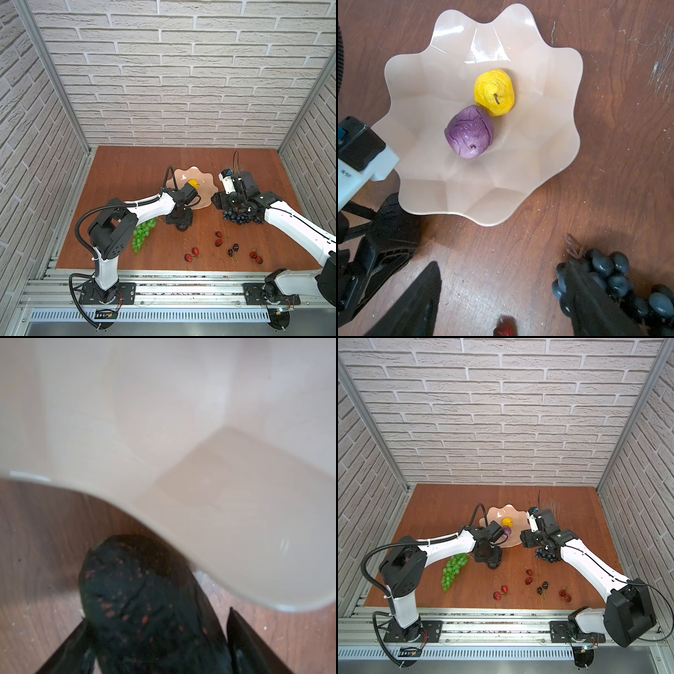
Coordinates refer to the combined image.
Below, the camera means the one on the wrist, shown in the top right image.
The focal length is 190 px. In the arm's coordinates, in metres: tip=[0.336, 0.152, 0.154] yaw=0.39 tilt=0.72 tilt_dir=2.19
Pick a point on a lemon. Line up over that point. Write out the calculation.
Lemon: pixel (495, 91)
Spot straight below the gripper: (523, 234)
Gap right in the image ≈ -0.024 m
Gap up in the image ≈ 0.156 m
Image right, in the arm's axes = (cos(yaw), sin(yaw)) = (cos(0.39), sin(0.39)) = (0.925, 0.380)
Image up, in the arm's axes = (-sin(yaw), cos(yaw)) = (-0.380, 0.925)
Move = gap right × image right + gap up × image up = -0.024 × (0.925, 0.380) + 0.156 × (-0.380, 0.925) = (-0.081, 0.135) m
Target = tip + move = (0.336, 0.152) + (-0.081, 0.135) = (0.255, 0.287) m
Length of the move = √((-0.081)² + 0.135²) = 0.157 m
Lined up before moving (within 0.02 m)? 0.157 ≥ 0.02, so no
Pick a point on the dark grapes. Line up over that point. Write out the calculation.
Dark grapes: pixel (661, 302)
Spot straight below the gripper: (523, 234)
Gap right in the image ≈ 0.125 m
Gap up in the image ≈ -0.048 m
Image right, in the arm's axes = (cos(yaw), sin(yaw)) = (cos(0.39), sin(0.39)) = (0.925, 0.380)
Image up, in the arm's axes = (-sin(yaw), cos(yaw)) = (-0.380, 0.925)
Move = gap right × image right + gap up × image up = 0.125 × (0.925, 0.380) + (-0.048) × (-0.380, 0.925) = (0.134, 0.003) m
Target = tip + move = (0.336, 0.152) + (0.134, 0.003) = (0.470, 0.155) m
Length of the move = √(0.134² + 0.003²) = 0.134 m
Lined up before moving (within 0.02 m)? 0.134 ≥ 0.02, so no
